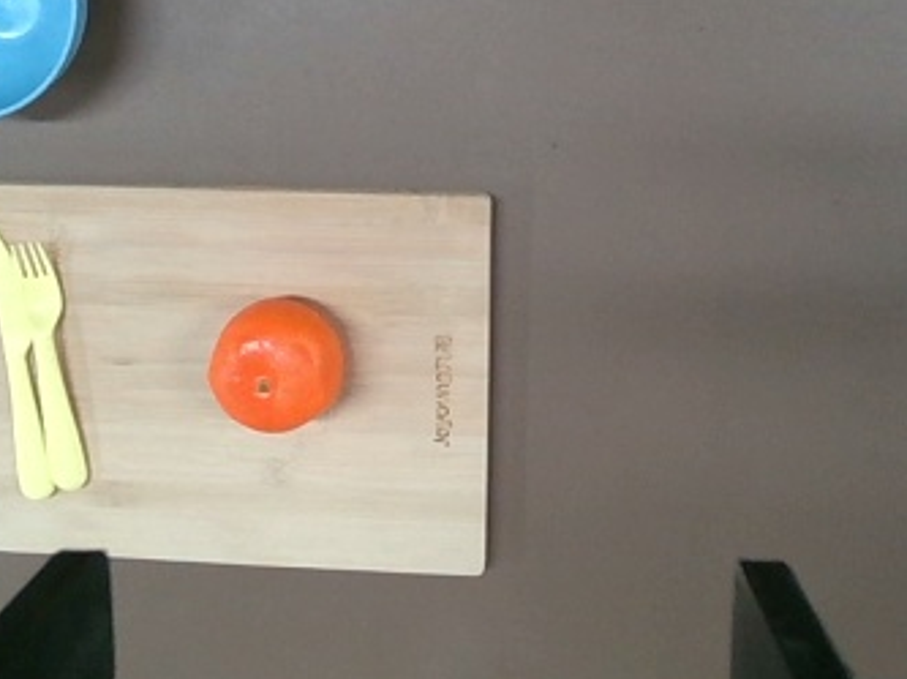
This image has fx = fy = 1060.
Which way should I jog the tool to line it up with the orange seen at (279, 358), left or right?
left
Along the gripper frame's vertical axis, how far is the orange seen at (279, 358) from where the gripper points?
down 0.050 meters
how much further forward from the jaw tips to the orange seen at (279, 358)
about 0.411 meters
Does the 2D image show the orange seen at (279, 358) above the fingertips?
yes
